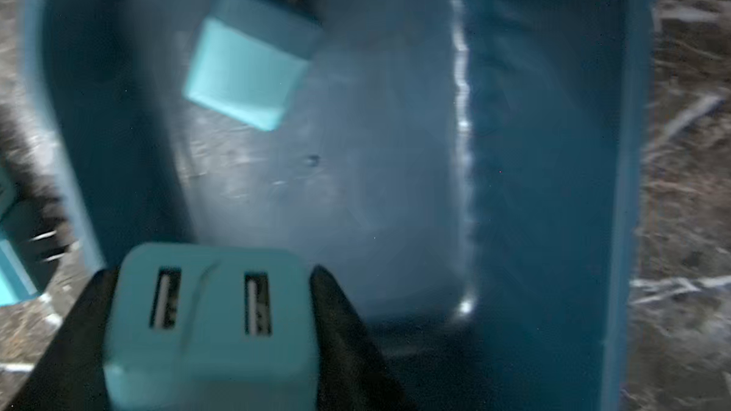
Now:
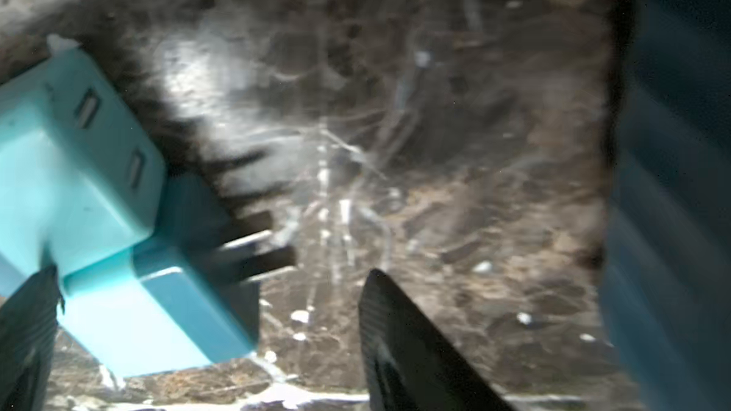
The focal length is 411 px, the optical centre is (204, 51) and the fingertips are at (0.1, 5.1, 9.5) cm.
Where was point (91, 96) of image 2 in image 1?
out of view
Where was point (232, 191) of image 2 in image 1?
[49, 215]
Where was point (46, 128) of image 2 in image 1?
out of view
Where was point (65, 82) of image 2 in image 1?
out of view
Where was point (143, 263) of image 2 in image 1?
out of view
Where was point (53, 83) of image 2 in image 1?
out of view
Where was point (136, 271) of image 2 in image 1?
out of view
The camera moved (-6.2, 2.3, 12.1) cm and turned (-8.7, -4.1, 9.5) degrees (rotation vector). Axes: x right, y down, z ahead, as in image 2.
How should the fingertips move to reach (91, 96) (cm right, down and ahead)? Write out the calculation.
Same point in image 1: out of view, so can't triangulate
Depth ≈ 9.1 cm
Right of the camera = (x − centre x) × depth ÷ focal length = (91 − 204) × 9.1 ÷ 411 = -2.5 cm
Down from the camera = (y − centre y) × depth ÷ focal length = (96 − 51) × 9.1 ÷ 411 = 1.0 cm
Offset = (right, down, depth) − fingertips = (-2.5, 1.0, 9.1) − (0.1, 5.1, 9.5) = (-2.6, -4.1, -0.4) cm
Would closing now pinch that exact spot? no
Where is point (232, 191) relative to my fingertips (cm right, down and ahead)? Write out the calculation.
Same point in image 1: (49, 215)
Lens distortion: small
Corrected for the turn = (49, 215) rotated by (8.7, 4.1, -9.5) degrees = (110, 163)
Shift in x = 110 − 232 = -122 px
Pixels from centre = 110 − 204 = -94 px
Depth = (focal length × move right − pixels from centre × move ahead) ÷ shift = (411 × (-6.2) − (-94) × 12.1) ÷ (-122) = (-2548.2 − (-1137.4)) ÷ (-122) = -1410.8 ÷ (-122) = 11.6 cm
Right of the camera ≈ 0.8 cm
Down from the camera ≈ 3.7 cm
Offset = (right, down, depth) − fingertips = (0.8, 3.7, 11.6) − (0.1, 5.1, 9.5) = (0.7, -1.4, 2.1) cm
Would closing now pinch that exact spot? no
